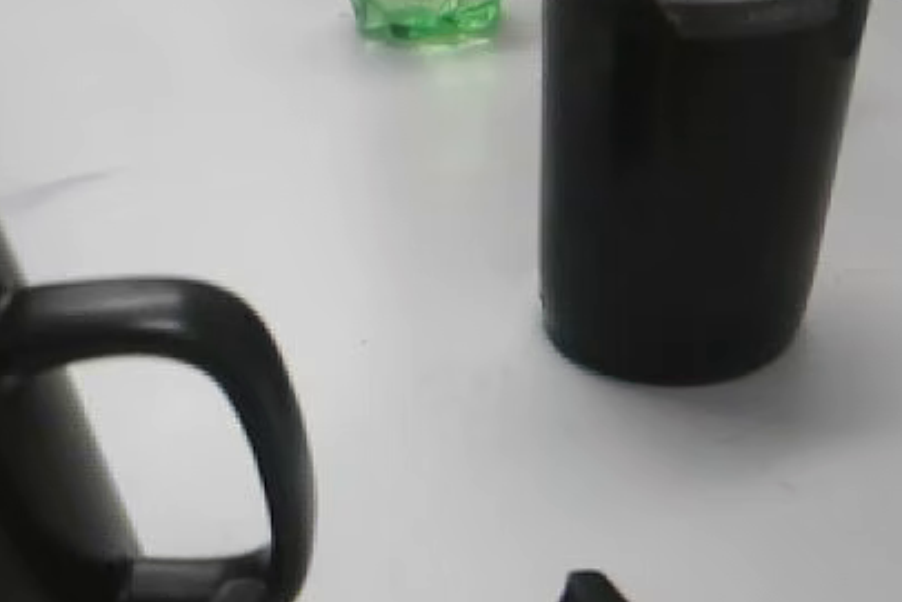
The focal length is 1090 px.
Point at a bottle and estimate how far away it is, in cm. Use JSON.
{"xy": [700, 65], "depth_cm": 19.0}
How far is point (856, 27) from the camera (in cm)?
20.0
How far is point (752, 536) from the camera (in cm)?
19.8
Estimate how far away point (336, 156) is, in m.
0.35
